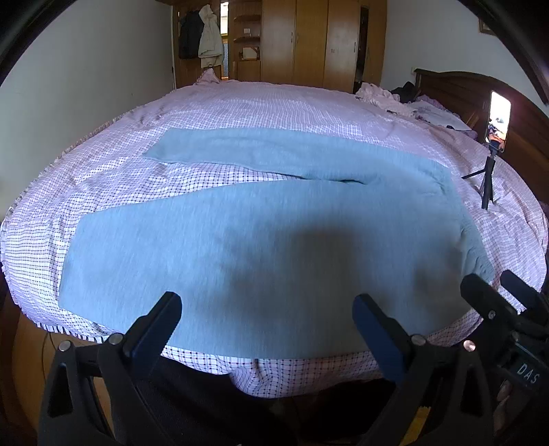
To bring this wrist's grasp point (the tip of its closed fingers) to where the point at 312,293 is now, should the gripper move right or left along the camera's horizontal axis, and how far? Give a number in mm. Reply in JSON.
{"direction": "right", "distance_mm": 44}

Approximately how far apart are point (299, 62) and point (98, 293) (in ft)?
9.74

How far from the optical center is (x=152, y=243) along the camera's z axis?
0.684 ft

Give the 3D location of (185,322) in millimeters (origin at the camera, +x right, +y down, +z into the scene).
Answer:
(-74, 81, 171)

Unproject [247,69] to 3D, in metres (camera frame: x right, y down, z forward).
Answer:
(-0.244, -2.239, 2.224)

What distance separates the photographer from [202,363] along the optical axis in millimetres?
163

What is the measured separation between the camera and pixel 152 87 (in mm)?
2077

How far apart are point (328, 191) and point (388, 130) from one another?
0.49 m

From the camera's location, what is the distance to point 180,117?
0.50 metres

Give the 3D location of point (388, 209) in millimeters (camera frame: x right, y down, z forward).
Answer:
(165, -33, 247)

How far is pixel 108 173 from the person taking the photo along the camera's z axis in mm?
295

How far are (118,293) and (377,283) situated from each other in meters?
0.27

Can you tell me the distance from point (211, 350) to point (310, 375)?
0.10m

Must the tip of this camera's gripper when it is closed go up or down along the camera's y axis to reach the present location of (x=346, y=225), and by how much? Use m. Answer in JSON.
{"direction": "up", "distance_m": 0.045}

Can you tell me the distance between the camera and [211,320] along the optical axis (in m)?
0.17

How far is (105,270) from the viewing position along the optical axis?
0.19 meters

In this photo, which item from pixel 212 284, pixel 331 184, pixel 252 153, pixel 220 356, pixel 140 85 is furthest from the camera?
pixel 140 85

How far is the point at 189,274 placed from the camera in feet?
0.64

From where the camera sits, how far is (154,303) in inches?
6.92

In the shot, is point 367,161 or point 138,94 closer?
point 367,161

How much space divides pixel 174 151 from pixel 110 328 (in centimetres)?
31.5

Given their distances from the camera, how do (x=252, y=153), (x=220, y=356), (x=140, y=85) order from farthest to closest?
1. (x=140, y=85)
2. (x=252, y=153)
3. (x=220, y=356)

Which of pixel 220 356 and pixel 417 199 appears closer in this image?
pixel 220 356

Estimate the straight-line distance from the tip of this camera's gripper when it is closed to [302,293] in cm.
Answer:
7.2

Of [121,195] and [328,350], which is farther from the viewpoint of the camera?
[121,195]

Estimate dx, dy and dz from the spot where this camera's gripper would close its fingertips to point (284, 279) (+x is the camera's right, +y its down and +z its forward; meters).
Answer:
(0.018, 0.008, 0.066)

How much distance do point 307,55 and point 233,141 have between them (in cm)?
267.0
